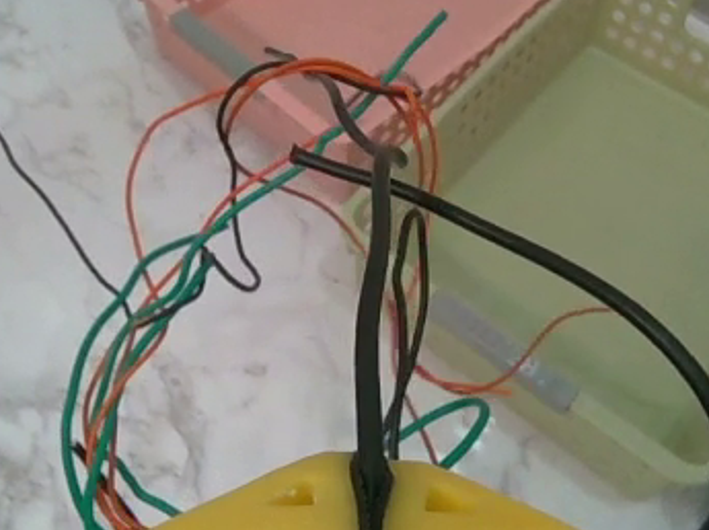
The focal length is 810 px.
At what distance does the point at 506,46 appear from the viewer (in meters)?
0.469

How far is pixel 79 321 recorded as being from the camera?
1.541 ft

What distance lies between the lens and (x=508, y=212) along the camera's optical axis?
0.506m

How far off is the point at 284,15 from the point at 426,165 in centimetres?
19.8

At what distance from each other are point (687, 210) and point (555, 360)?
14.0 cm

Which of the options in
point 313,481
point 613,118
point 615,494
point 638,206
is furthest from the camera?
point 613,118

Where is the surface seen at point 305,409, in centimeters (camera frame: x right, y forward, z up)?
(-2.6, 44.7, -7.7)

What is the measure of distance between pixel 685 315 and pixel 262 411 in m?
0.249

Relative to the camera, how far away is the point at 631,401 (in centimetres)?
44.8

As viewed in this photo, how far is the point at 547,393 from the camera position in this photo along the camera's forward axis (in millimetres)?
367

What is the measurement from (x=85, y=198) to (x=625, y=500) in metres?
0.360

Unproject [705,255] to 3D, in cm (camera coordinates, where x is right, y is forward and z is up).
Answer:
(21.5, 49.3, 0.6)

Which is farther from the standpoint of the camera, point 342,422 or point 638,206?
point 638,206

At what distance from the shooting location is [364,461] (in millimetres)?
88

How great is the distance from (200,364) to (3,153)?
0.673 ft

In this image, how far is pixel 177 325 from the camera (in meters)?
0.470

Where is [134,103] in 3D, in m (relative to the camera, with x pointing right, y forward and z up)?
(-0.150, 0.549, 0.111)

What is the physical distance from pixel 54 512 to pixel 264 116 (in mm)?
244

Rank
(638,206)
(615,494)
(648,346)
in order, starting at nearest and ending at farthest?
(615,494) → (648,346) → (638,206)

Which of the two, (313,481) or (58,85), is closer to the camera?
(313,481)

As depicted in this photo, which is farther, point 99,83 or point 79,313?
point 99,83

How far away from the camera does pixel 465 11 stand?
0.591 m

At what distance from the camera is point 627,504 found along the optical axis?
0.425 meters
